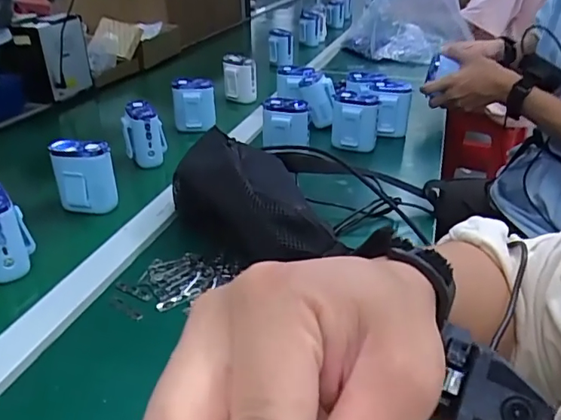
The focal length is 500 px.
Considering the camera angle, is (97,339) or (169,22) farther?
(169,22)

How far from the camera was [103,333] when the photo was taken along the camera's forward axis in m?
0.432

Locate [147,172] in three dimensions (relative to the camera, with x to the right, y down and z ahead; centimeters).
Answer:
(-19.7, -5.5, 74.2)

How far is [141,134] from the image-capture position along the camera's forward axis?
714mm

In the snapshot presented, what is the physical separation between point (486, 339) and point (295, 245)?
0.652 feet

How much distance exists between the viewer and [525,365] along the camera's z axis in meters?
0.304

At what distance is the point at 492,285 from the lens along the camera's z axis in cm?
30.9

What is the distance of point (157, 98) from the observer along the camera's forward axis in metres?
1.256

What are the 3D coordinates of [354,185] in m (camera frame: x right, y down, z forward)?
(0.099, -0.033, 0.675)

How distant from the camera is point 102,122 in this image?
109.1 cm

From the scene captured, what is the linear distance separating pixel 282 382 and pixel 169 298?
36.6 centimetres

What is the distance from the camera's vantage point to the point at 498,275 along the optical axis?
0.309 m

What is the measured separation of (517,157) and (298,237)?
0.592 metres

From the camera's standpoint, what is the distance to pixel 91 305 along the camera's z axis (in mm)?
468

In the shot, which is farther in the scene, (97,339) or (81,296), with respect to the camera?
(81,296)

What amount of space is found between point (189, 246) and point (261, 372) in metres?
0.427

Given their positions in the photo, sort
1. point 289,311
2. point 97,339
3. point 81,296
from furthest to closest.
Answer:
1. point 81,296
2. point 97,339
3. point 289,311

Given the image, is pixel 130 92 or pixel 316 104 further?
pixel 130 92

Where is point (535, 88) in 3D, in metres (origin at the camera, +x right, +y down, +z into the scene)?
(0.377, -0.180, 0.742)

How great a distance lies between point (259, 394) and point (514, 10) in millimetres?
1670

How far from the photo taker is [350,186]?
67.6cm

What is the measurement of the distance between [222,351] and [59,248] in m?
0.499

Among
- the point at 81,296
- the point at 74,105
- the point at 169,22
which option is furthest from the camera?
the point at 169,22
